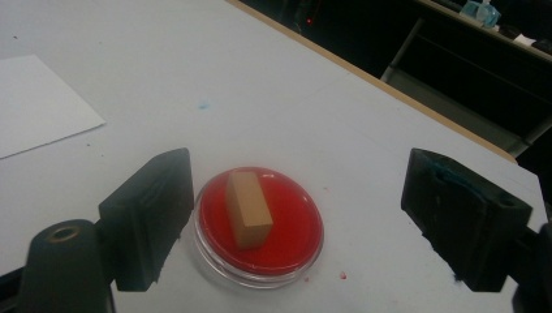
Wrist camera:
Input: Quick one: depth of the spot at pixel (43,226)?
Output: 14.2 cm
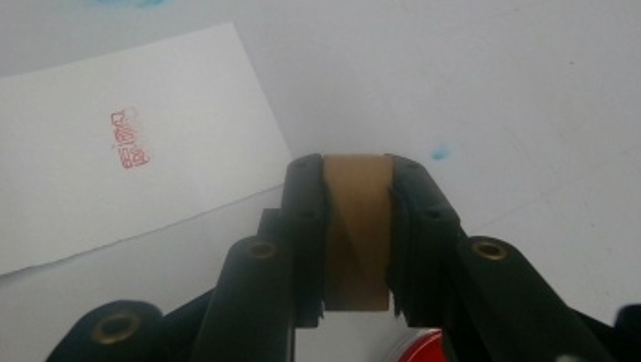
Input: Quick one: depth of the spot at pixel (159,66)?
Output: 21.6 cm
